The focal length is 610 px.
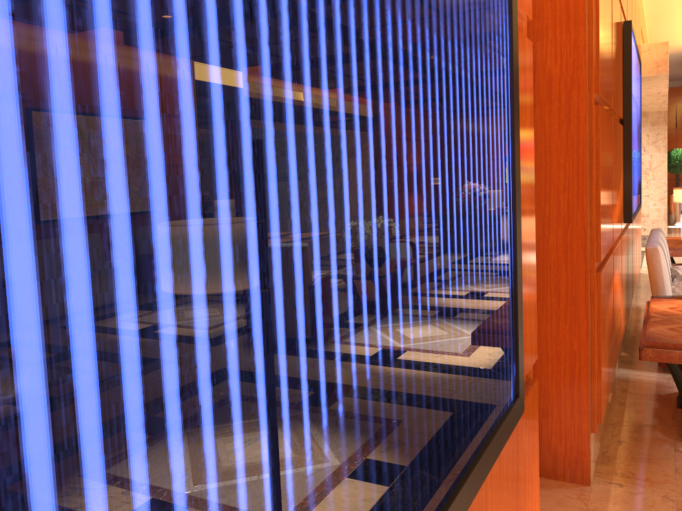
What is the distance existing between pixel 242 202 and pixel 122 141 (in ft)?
0.31

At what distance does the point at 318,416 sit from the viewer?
446 mm

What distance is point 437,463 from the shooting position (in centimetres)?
68

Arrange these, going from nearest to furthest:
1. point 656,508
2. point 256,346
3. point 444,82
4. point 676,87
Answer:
point 256,346
point 444,82
point 656,508
point 676,87

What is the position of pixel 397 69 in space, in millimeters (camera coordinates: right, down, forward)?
(52, -172, 560)

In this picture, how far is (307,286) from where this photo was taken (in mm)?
428

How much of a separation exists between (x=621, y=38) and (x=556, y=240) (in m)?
2.14

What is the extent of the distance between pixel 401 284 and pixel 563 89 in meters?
2.58

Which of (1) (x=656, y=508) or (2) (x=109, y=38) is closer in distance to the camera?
(2) (x=109, y=38)

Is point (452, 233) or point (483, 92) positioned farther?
point (483, 92)

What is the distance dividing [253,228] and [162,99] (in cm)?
10

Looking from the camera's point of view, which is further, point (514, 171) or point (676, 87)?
point (676, 87)

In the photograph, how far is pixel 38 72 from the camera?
0.24 m

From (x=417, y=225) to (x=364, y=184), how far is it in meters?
0.13

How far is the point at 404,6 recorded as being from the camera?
0.57 metres

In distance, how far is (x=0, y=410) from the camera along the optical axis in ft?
0.76

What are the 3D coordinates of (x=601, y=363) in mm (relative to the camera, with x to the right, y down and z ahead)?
(1269, 527, 2990)

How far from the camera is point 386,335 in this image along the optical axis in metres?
0.55

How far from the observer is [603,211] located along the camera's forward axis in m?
3.04

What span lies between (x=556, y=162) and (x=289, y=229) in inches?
108

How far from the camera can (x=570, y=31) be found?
278 centimetres

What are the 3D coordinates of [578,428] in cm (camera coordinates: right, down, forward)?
(116, 84, 301)

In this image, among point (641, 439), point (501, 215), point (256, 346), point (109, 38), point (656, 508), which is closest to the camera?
point (109, 38)
